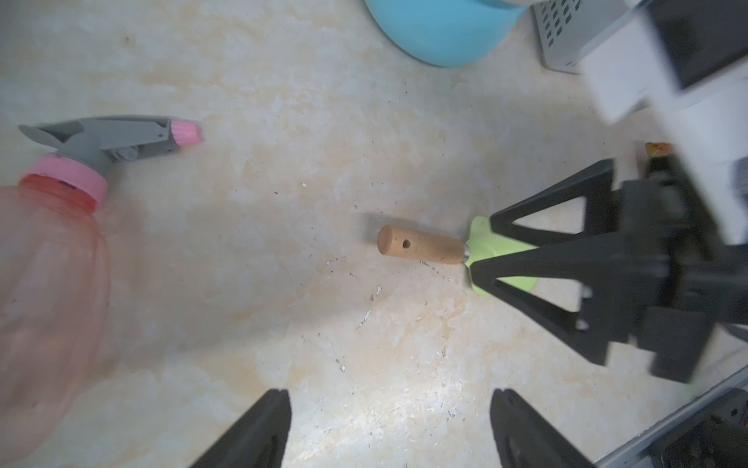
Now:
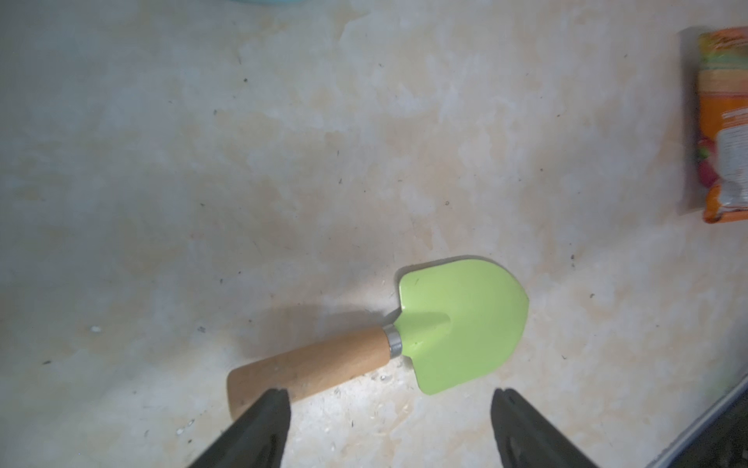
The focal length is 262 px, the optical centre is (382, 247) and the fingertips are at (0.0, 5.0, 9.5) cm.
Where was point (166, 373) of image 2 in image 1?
[330, 224]
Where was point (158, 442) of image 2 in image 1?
[315, 264]
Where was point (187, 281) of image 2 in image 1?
[355, 178]
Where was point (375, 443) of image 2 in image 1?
[437, 324]
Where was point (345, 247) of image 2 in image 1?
[440, 190]
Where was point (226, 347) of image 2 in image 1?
[365, 222]
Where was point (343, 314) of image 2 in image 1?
[433, 228]
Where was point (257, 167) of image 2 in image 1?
[403, 133]
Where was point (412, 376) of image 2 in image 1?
[467, 286]
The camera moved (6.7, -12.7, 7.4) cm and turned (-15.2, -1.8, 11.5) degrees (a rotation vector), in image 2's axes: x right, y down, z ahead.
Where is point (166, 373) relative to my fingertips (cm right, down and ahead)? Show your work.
Same point in image 1: (330, 224)
Lens distortion: small
With the camera's turn undone = (330, 224) rotated by (15.2, 1.8, -11.5) degrees = (325, 162)
Parallax in y = 162 - 373 = -211 px
Pixels from centre = 162 - 247 = -85 px
Depth = (focal length × move down - pixels from centre × move ahead) / parallax = (262 × (-12.7) - (-85) × 7.4) / (-211) = (-3327.4 - (-629)) / (-211) = -2698.4 / (-211) = 12.8 cm
Right of the camera ≈ -10.7 cm
Down from the camera ≈ 5.8 cm
From the fingertips = (right, down, depth) - fingertips = (-10.7, 5.8, 12.8) - (0.0, 5.0, 9.5) = (-10.7, 0.8, 3.3) cm
Between the fingers? no
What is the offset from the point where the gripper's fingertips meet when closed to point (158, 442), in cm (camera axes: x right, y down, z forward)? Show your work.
Same point in image 1: (315, 264)
Lens distortion: small
With the camera's turn undone = (315, 264) rotated by (15.2, 1.8, -11.5) degrees = (321, 207)
Parallax in y = 207 - 442 = -235 px
Pixels from centre = 207 - 247 = -40 px
Depth = (focal length × move down - pixels from centre × move ahead) / parallax = (262 × (-12.7) - (-40) × 7.4) / (-235) = (-3327.4 - (-296)) / (-235) = -3031.4 / (-235) = 12.9 cm
Right of the camera ≈ -11.2 cm
Down from the camera ≈ 9.0 cm
From the fingertips = (right, down, depth) - fingertips = (-11.2, 9.0, 12.9) - (0.0, 5.0, 9.5) = (-11.2, 4.0, 3.4) cm
Between the fingers? no
